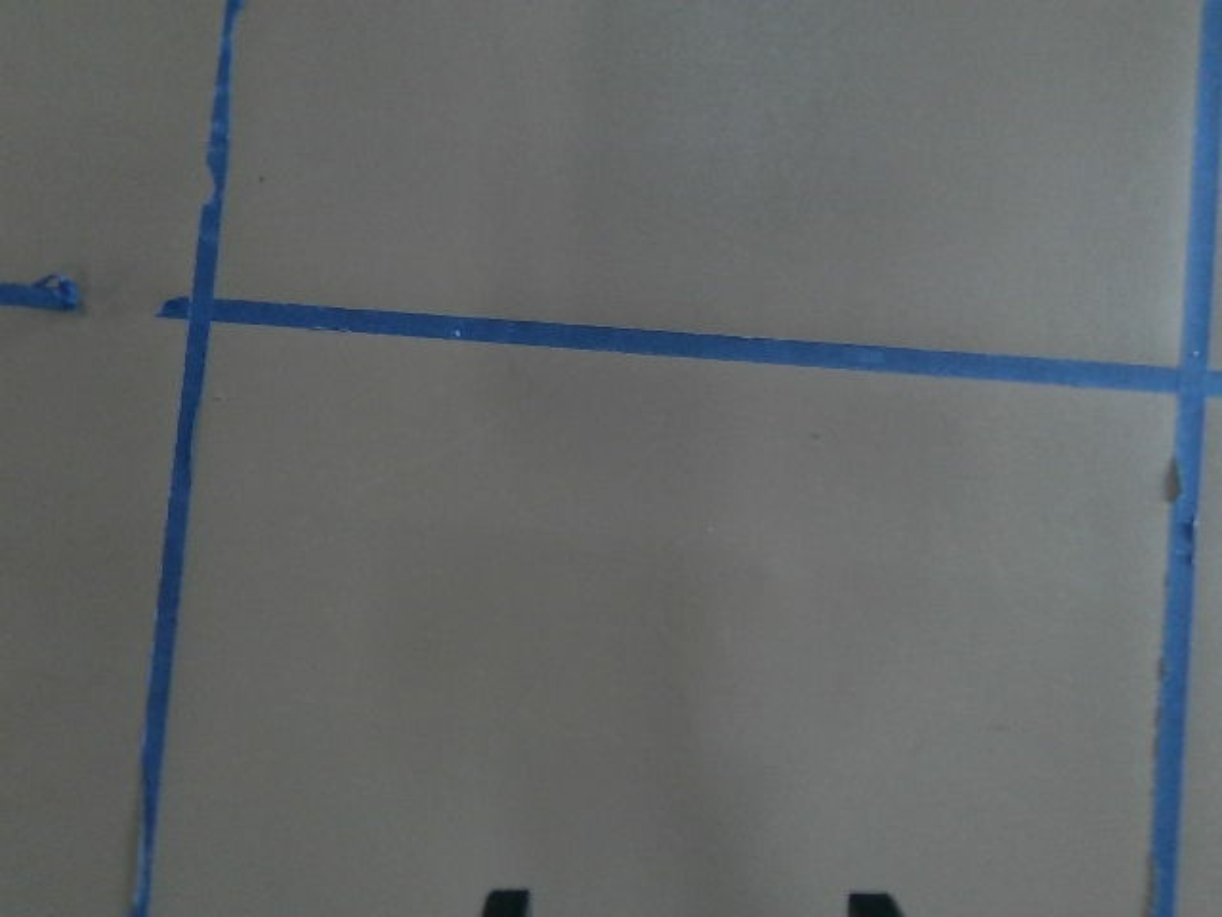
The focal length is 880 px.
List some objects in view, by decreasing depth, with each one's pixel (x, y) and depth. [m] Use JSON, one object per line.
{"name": "blue tape", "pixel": [54, 293], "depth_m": 0.386}
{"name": "blue tape", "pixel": [168, 598], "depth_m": 0.376}
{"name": "blue tape", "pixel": [1072, 373], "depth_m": 0.345}
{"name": "blue tape", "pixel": [1196, 381], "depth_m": 0.341}

